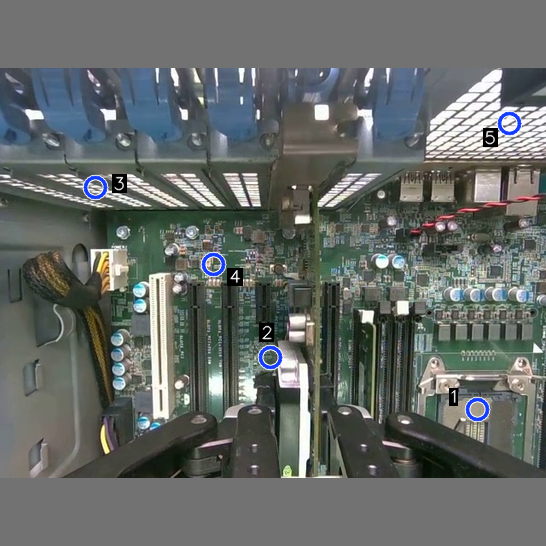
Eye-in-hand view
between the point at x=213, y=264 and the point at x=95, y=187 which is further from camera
point at x=213, y=264

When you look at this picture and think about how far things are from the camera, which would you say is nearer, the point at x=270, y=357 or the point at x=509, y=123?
point at x=509, y=123

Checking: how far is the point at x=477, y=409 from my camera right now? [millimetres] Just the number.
212

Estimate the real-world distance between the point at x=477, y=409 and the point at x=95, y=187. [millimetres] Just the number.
247

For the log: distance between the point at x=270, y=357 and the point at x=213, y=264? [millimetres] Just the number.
68

